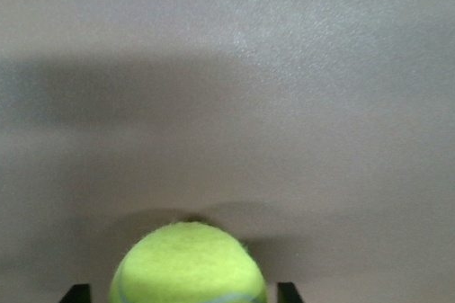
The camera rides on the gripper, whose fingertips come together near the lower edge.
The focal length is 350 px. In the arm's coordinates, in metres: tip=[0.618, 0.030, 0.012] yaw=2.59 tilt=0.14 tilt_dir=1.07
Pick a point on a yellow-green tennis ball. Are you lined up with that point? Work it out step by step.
Yellow-green tennis ball: at (187, 300)
Going straight down, the gripper lands at: (184, 293)
Error right in the image ≈ 0.004 m
Error up in the image ≈ 0.025 m (measured parallel to the ground, though from here the point appears below the landing spot)
Image right, in the arm's axes = (cos(yaw), sin(yaw)) = (cos(2.59), sin(2.59)) = (-0.852, 0.524)
Image up, in the arm's axes = (-sin(yaw), cos(yaw)) = (-0.524, -0.852)
Move = error right * image right + error up * image up = 0.004 * (-0.852, 0.524) + 0.025 * (-0.524, -0.852) = (-0.017, -0.019) m
Goal = tip + move = (0.618, 0.030) + (-0.017, -0.019) = (0.601, 0.011) m
Length of the move = sqrt((-0.017)^2 + (-0.019)^2) = 0.025 m
Lined up (within 0.02 m)? 0.025 >= 0.02, so no
